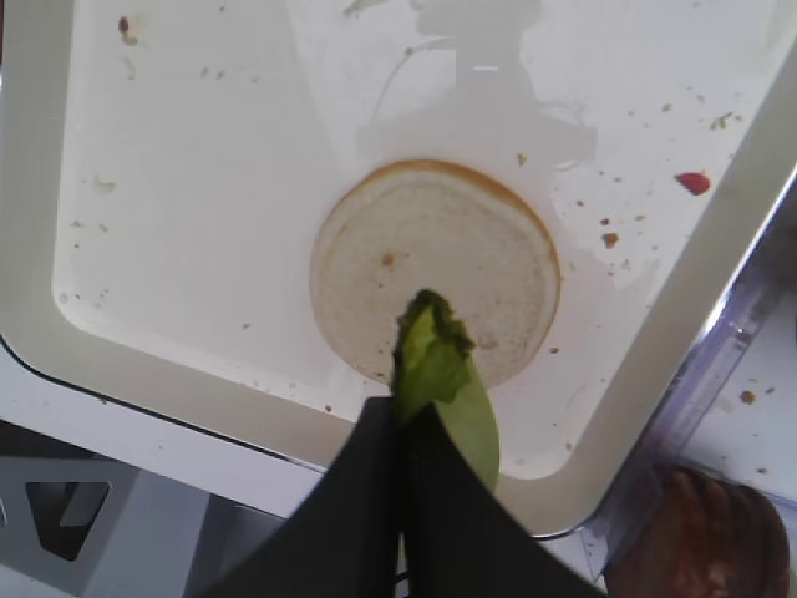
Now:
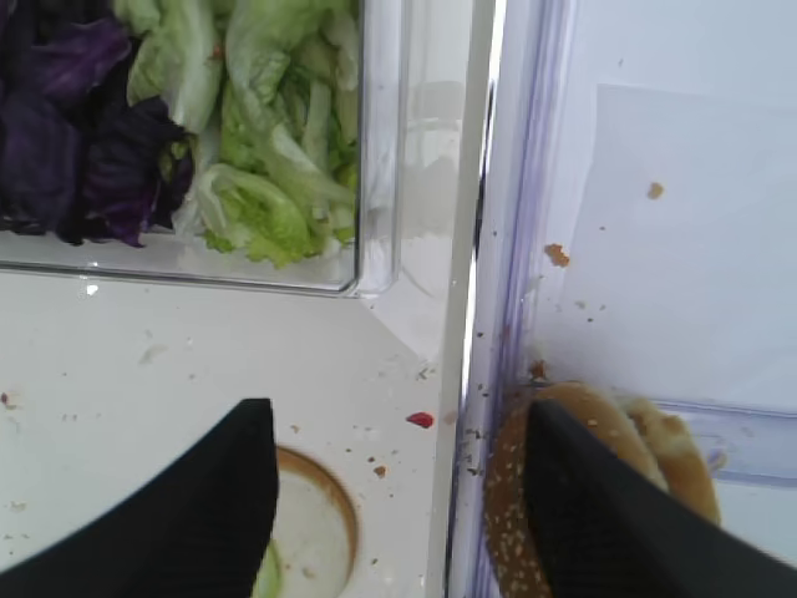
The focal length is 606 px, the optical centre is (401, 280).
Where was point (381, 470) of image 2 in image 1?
[612, 238]
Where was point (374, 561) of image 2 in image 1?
[554, 350]
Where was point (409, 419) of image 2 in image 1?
[678, 177]
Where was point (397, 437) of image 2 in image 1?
[650, 200]
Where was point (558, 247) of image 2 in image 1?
out of view
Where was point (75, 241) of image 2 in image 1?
out of view
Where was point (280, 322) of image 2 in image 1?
out of view
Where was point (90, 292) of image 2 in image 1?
out of view
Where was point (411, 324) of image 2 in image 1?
[742, 44]
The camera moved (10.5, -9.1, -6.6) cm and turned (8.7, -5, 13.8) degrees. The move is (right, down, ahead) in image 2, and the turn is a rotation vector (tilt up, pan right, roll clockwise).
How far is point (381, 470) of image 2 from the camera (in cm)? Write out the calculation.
In image 1: (612, 238)
Lens distortion: small
Without the rotation = (612, 238) rotated by (-8.7, 5, -13.8) degrees = (666, 272)
Disparity in x = 666 − 381 = 285 px
Pixels from centre = 666 − 401 = 265 px
Depth = (focal length × move right − pixels from centre × move ahead) ÷ disparity = (606 × 10.5 − 265 × (-6.6)) ÷ 285 = (6363 − (-1749)) ÷ 285 = 8112 ÷ 285 = 28.5 cm
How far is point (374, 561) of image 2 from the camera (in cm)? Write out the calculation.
In image 1: (554, 350)
Lens distortion: small
Without the rotation = (554, 350) rotated by (-8.7, 5, -13.8) degrees = (640, 400)
Disparity in x = 640 − 374 = 266 px
Pixels from centre = 640 − 401 = 239 px
Depth = (focal length × move right − pixels from centre × move ahead) ÷ disparity = (606 × 10.5 − 239 × (-6.6)) ÷ 266 = (6363 − (-1577.4)) ÷ 266 = 7940.4 ÷ 266 = 29.9 cm
